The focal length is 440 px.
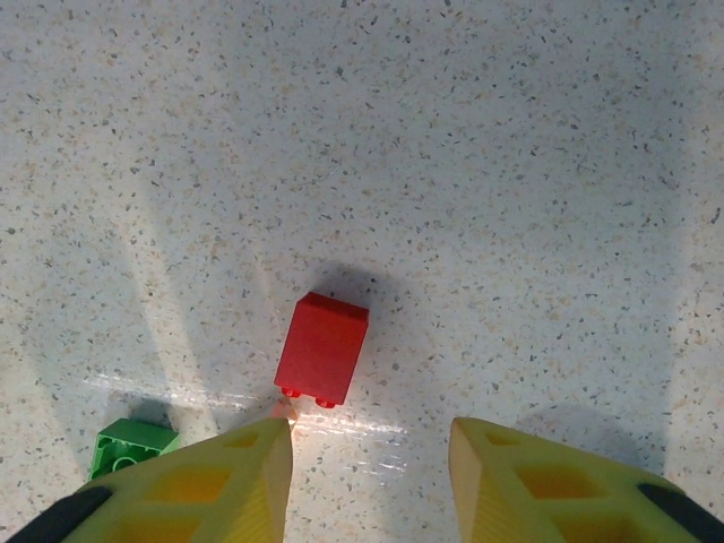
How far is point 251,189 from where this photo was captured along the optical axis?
0.214 m

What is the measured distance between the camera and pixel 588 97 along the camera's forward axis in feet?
0.676

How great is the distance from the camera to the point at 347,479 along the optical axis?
0.741 ft

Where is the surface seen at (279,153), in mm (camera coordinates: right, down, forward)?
(-40, -59, 213)

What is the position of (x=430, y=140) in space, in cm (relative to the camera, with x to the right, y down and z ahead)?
(3.2, -6.4, 21.0)

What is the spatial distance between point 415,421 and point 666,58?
209mm

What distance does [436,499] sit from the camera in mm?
225

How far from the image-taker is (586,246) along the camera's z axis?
0.696 feet

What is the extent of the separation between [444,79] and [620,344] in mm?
154

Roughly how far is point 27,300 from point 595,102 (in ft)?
0.969

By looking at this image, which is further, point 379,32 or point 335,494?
point 335,494

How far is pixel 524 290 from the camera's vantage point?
0.705 ft

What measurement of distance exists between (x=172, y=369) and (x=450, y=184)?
16.6 cm

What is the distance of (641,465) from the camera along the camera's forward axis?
0.724 feet

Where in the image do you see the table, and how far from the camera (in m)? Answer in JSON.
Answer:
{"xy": [509, 170], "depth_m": 0.210}

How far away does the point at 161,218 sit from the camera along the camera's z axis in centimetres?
21.7

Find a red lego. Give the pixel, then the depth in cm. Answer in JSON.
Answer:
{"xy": [322, 348], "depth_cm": 18.8}
